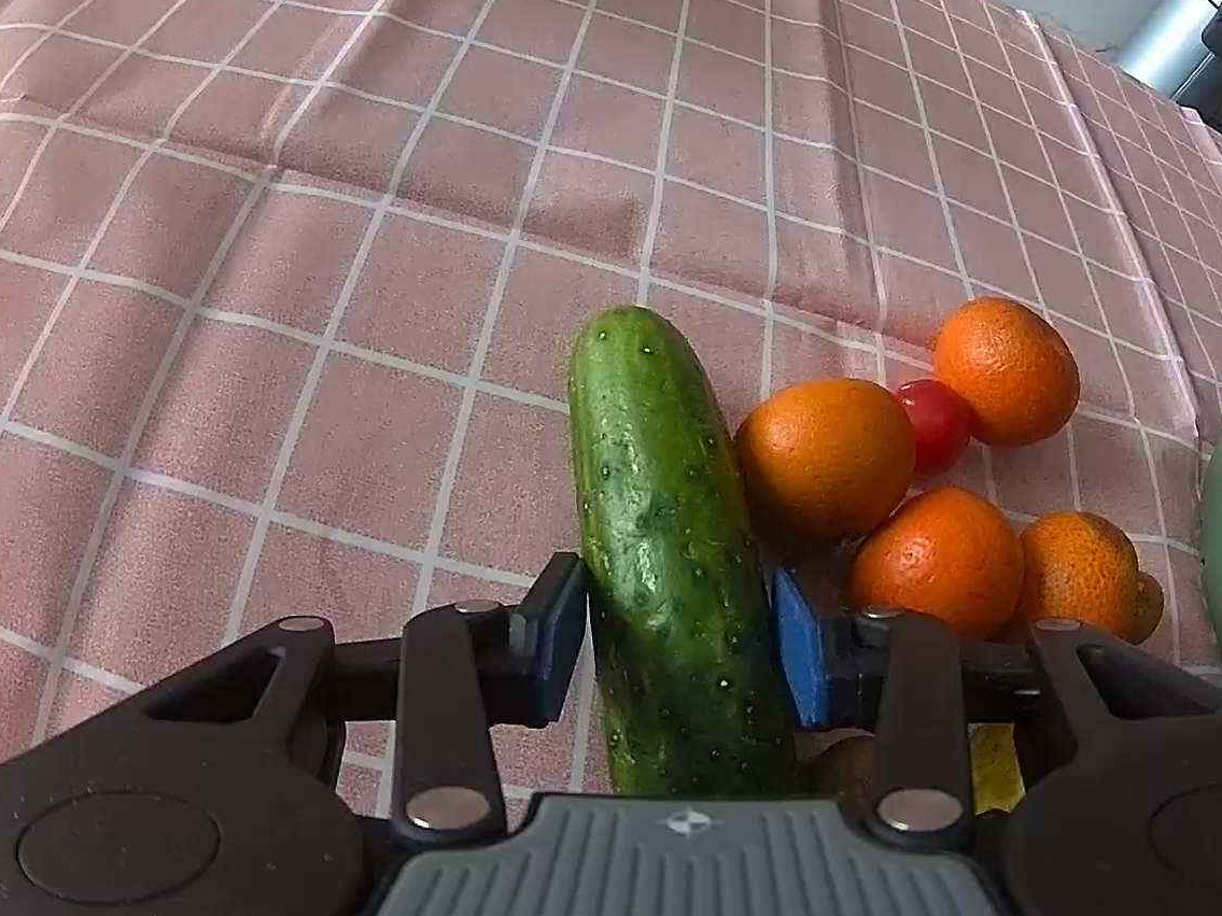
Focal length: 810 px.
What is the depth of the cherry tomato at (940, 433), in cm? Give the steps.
Actual size ≈ 2.5 cm
Edge pixels: (925, 378), (949, 466)
Apparent size = √((949 - 925)² + (466 - 378)²) = 91 px
Distance = focal length · actual size / apparent size = 810 · 2.5 / 91 = 22.3 cm
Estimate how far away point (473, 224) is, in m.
0.22
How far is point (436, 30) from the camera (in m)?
0.26
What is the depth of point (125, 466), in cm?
15.0
